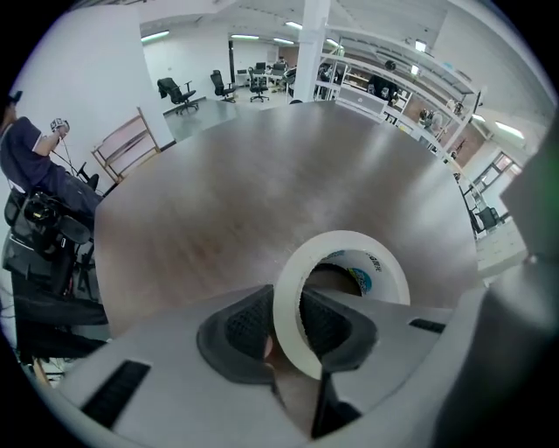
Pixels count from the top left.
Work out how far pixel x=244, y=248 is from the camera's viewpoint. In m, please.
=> Maybe 0.148 m.
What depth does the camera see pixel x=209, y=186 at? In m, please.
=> I'd say 0.189 m.
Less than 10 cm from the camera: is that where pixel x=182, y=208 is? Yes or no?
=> No.
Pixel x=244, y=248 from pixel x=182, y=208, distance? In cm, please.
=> Somewhere around 11.7 cm.
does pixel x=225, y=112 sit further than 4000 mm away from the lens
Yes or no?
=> No.
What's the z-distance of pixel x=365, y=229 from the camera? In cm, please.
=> That's 16.9 cm.
